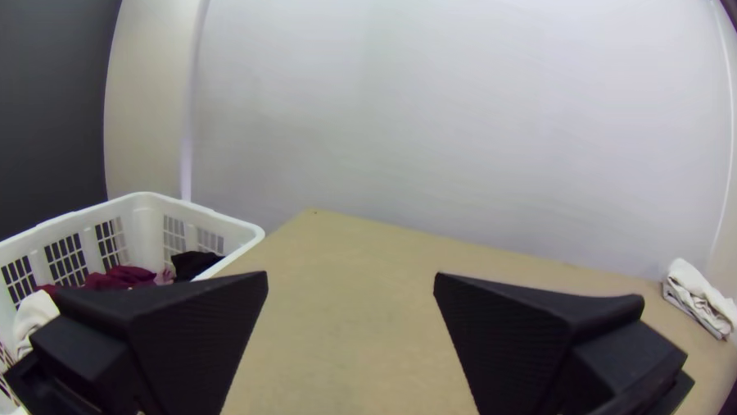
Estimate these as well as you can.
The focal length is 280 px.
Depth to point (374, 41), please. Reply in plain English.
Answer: I'd estimate 54.2 cm.
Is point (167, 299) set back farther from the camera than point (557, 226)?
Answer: no
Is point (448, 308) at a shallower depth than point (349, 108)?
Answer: yes
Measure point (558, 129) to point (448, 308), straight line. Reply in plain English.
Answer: About 63.8 cm apart.
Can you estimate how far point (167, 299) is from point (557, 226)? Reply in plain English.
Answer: About 74.1 cm.
